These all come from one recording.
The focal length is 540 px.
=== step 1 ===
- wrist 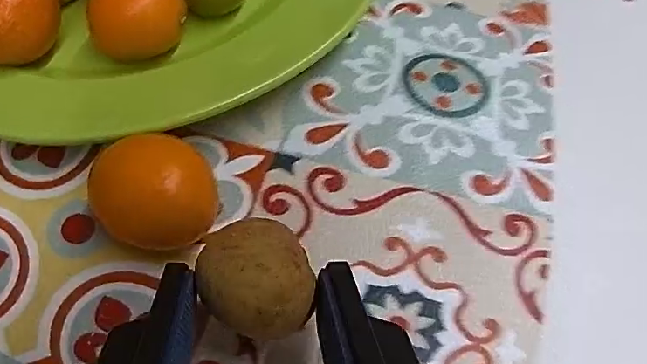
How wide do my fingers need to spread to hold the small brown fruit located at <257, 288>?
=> 0.025 metres.
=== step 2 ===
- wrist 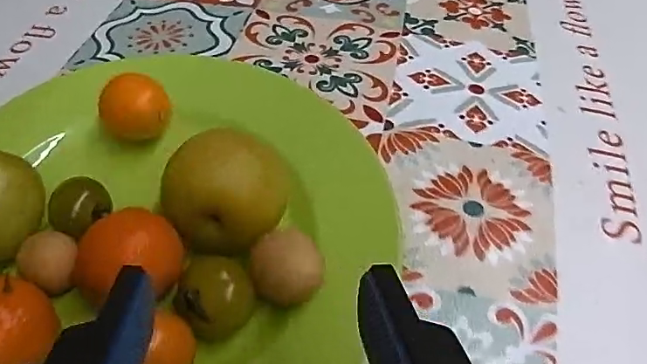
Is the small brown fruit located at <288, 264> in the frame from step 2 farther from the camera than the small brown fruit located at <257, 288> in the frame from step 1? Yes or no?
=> Yes.
